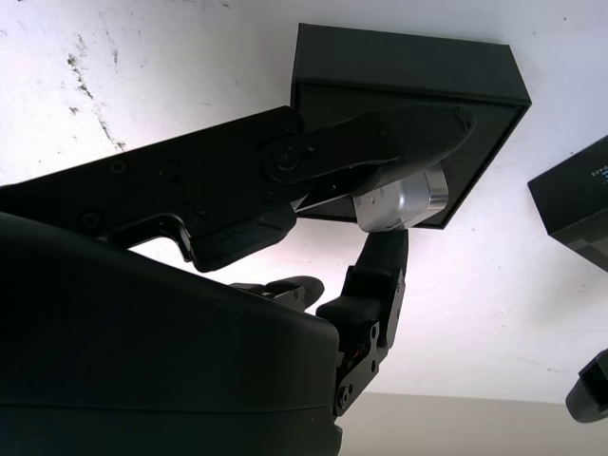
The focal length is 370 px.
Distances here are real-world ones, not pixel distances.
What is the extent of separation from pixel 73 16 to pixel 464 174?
0.603 feet

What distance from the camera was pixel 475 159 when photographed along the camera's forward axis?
0.525 feet

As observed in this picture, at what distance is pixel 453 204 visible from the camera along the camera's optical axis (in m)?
0.185

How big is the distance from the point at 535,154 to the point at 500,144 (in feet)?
0.235

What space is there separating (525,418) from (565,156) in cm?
72.4

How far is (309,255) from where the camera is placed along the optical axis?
1.001 feet

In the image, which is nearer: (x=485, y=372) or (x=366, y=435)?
(x=485, y=372)

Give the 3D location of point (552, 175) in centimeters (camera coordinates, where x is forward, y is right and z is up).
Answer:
(21.0, 13.7, 3.0)

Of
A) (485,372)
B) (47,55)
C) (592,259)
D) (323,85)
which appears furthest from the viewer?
(485,372)

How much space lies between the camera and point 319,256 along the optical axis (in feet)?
1.002

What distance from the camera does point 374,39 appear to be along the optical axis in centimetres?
15.0

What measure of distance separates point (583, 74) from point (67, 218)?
207 millimetres

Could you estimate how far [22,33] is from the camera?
0.548 ft

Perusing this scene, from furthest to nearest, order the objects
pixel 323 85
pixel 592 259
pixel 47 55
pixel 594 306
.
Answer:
pixel 594 306 > pixel 592 259 > pixel 47 55 > pixel 323 85

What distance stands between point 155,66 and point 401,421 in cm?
77.1

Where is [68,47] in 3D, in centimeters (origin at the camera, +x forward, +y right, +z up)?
(17.0, -11.2, 8.4)

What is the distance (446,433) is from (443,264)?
619 mm

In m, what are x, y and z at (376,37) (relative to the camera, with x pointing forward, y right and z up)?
(0.151, 0.026, 0.078)

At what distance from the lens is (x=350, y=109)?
0.468ft

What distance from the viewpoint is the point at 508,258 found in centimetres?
29.5

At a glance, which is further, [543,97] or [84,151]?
[84,151]

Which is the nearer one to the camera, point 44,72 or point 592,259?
point 44,72

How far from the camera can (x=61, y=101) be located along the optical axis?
0.195m
